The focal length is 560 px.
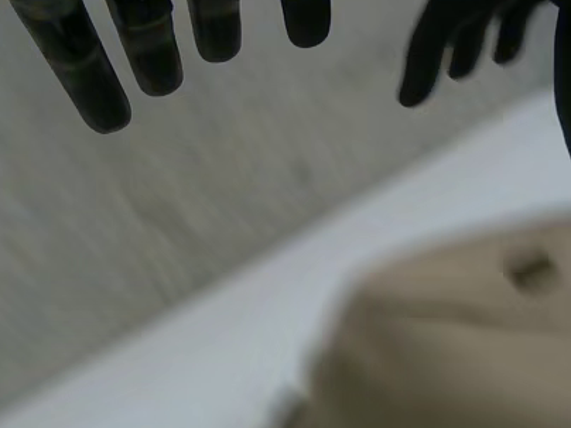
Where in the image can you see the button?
(530, 271)

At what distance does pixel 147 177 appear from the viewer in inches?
24.63

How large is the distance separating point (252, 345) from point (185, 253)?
6.62 inches

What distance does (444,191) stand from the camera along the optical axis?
0.661m

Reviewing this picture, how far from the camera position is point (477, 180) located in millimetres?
657

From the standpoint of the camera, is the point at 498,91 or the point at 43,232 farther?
the point at 498,91

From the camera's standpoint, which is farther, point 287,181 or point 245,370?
point 287,181

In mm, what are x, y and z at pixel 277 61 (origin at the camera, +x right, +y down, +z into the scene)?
(-8, -183, 684)

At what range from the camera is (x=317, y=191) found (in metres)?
0.710

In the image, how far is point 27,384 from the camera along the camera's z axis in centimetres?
57.8

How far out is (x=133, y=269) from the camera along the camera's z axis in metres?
0.620

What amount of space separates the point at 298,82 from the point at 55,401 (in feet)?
1.475

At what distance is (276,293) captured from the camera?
0.593 metres

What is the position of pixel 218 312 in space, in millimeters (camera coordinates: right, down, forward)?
(-72, 108, 601)

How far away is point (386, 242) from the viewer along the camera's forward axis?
596mm

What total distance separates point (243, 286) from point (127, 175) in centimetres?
17.5

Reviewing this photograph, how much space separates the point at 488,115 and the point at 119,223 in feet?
1.800
